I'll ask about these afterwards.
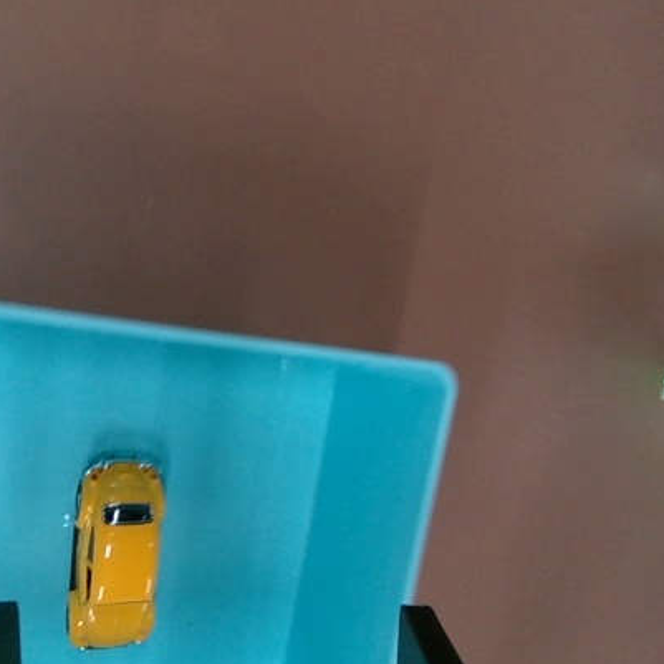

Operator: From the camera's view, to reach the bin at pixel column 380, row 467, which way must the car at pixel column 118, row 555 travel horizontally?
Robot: right
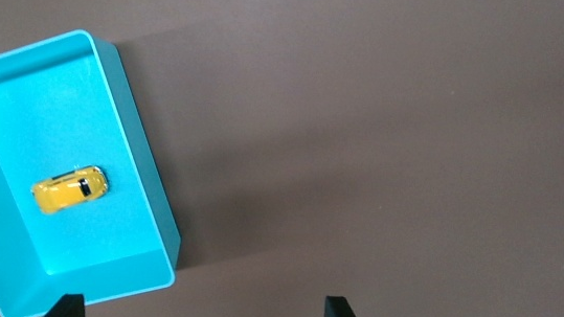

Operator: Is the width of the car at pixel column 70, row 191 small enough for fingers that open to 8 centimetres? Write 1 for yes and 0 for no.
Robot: 1
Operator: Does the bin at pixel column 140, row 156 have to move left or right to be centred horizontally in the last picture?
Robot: right
